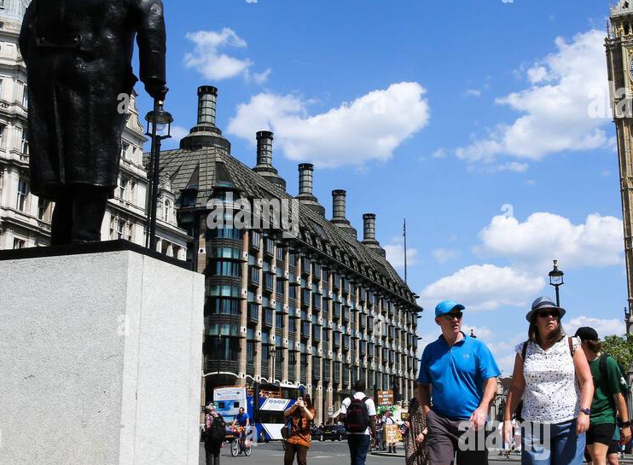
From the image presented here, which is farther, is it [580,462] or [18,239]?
[18,239]

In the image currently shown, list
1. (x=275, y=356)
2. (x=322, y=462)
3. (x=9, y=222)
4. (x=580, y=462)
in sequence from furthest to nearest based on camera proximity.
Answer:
(x=275, y=356)
(x=9, y=222)
(x=322, y=462)
(x=580, y=462)

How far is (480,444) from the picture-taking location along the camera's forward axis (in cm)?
635

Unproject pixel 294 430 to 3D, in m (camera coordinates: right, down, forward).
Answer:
(-0.40, 3.60, 14.87)

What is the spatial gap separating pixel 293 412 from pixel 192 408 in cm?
673

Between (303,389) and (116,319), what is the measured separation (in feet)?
38.2

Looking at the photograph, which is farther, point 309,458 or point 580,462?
point 309,458

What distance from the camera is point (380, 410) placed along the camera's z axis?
42901mm

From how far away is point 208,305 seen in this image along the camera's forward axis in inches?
2696

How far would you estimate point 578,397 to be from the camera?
20.0 feet

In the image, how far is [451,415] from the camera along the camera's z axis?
6.24m

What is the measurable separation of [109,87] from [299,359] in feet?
238

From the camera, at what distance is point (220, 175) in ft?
243

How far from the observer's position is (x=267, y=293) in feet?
245

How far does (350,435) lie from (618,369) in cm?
646

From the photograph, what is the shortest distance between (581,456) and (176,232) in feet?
206

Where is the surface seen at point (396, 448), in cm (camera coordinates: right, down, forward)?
(447, 1220, 4658)

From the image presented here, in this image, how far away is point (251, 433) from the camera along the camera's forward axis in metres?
51.1

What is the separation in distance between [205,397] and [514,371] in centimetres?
6209

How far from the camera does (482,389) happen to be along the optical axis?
20.8ft

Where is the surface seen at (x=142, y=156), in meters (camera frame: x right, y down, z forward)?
(-13.87, -6.06, 64.93)

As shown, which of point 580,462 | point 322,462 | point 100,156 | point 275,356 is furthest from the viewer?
point 275,356
